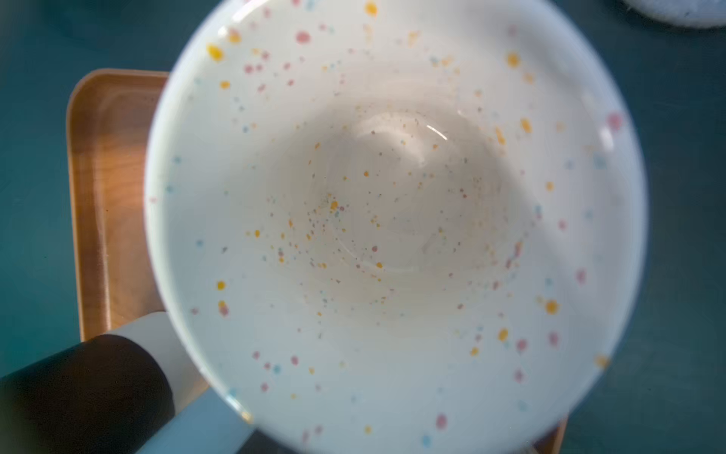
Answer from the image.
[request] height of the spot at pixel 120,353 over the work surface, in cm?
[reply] 4.5 cm.
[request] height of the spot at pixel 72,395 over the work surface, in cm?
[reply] 6.8 cm.
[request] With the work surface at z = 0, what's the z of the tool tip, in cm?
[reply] 5.6 cm.
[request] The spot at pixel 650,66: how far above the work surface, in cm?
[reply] 0.0 cm.
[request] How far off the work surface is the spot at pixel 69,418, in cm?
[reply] 7.3 cm.
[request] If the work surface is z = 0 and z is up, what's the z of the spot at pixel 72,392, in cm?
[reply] 6.8 cm.
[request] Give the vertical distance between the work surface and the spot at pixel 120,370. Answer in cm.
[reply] 5.0 cm.
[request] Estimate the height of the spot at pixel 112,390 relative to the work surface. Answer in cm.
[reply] 5.8 cm.
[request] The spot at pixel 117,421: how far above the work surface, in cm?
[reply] 6.2 cm.
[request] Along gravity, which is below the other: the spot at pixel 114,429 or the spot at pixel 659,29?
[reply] The spot at pixel 659,29.
